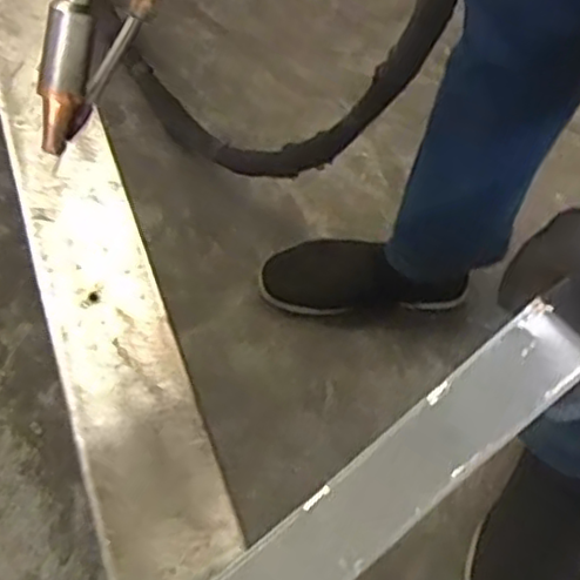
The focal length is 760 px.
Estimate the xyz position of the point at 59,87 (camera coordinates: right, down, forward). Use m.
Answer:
(-0.082, -0.072, 0.253)

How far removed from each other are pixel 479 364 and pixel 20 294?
2.605 feet

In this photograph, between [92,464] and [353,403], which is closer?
[92,464]

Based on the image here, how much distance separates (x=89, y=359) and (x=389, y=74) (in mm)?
523

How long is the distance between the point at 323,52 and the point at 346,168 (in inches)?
10.60

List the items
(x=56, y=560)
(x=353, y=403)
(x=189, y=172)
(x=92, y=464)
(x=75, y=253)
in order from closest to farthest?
(x=92, y=464) < (x=75, y=253) < (x=56, y=560) < (x=353, y=403) < (x=189, y=172)

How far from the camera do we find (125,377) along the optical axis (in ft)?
1.185

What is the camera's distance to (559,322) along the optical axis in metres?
0.295

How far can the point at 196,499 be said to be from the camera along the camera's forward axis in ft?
1.115

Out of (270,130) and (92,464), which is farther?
(270,130)

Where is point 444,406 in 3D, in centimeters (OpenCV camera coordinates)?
(5.7, 4.2, 30.8)

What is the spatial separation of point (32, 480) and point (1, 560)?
8.4 centimetres

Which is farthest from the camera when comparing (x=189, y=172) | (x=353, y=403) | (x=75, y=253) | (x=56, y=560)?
(x=189, y=172)

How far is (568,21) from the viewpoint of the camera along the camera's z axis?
2.007 feet

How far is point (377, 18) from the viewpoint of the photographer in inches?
53.34

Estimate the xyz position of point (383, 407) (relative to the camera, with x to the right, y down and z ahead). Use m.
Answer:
(0.107, 0.134, 0.958)

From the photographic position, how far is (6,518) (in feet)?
2.786

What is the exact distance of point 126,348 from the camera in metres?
0.368

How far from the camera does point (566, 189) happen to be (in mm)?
1200

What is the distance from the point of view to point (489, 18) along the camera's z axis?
0.650 meters

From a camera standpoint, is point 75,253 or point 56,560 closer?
point 75,253

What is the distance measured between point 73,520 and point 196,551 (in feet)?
1.911

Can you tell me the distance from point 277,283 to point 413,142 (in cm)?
35.6
